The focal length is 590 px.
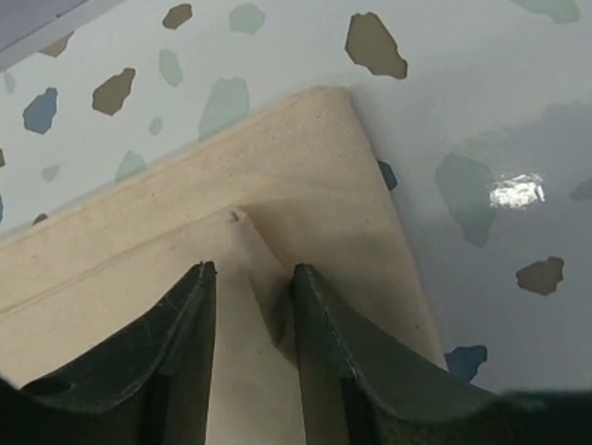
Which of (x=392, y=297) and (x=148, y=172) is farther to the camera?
(x=148, y=172)

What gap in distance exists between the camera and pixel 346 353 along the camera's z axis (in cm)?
8.9

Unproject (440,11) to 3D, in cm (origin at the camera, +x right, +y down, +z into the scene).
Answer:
(3.3, -4.8, 13.5)

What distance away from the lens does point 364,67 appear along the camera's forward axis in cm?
14.3

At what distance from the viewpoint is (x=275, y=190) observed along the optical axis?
151 mm

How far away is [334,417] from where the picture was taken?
77 mm

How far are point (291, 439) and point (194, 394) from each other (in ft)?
0.197

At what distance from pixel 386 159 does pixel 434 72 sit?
0.023 metres

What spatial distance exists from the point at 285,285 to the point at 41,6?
0.405 ft

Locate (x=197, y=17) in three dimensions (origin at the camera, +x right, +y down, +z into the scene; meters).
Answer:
(-0.028, -0.057, 0.161)

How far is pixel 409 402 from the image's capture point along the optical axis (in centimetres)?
4.1

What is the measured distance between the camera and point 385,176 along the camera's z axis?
0.143 metres

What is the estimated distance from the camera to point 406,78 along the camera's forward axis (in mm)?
139

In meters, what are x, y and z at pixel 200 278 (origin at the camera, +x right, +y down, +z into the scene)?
(-0.021, 0.013, 0.131)

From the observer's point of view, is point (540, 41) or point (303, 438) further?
point (303, 438)

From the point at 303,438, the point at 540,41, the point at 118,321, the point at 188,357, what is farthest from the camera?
the point at 118,321

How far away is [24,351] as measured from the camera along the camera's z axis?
195mm

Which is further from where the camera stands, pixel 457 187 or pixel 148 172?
pixel 148 172

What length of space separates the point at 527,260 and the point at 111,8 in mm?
137

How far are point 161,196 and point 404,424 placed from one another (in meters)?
0.135

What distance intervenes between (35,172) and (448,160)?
135 mm

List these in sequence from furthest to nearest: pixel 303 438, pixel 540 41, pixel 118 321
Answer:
1. pixel 118 321
2. pixel 303 438
3. pixel 540 41

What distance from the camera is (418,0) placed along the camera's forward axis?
13.6 centimetres
